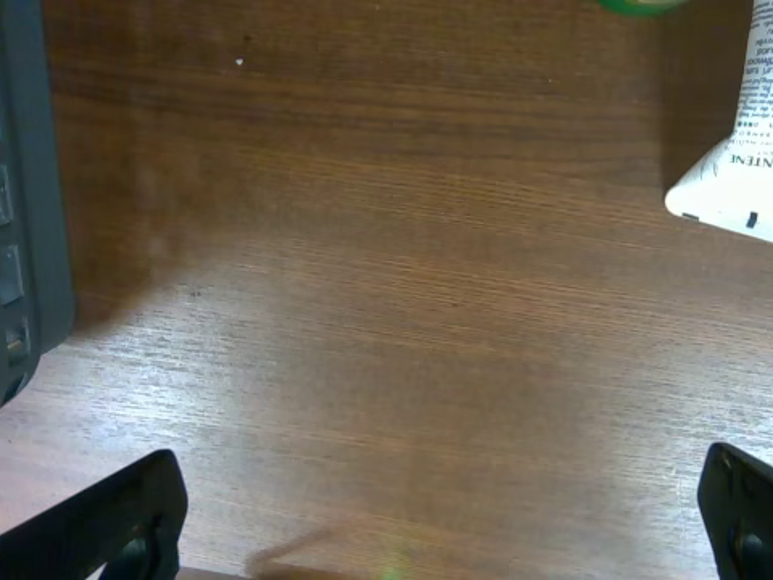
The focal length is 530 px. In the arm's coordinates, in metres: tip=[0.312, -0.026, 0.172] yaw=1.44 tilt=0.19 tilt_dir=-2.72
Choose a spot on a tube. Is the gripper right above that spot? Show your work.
Tube: at (768, 186)
Spot straight below the gripper: (479, 253)
Gap right in the picture ≈ 0.113 m
Gap up in the picture ≈ 0.042 m
Picture right, in the arm's axes = (cos(yaw), sin(yaw)) = (cos(1.44), sin(1.44)) = (0.130, 0.991)
Picture up, in the arm's axes = (-sin(yaw), cos(yaw)) = (-0.991, 0.130)
Move = gap right × picture right + gap up × picture up = 0.113 × (0.130, 0.991) + 0.042 × (-0.991, 0.130) = (-0.027, 0.117) m
Goal = tip + move = (0.312, -0.026) + (-0.027, 0.117) = (0.285, 0.091) m
Distance to move = √((-0.027)² + 0.117²) = 0.120 m
Lined up (within 0.02 m)? 0.120 ≥ 0.02, so no
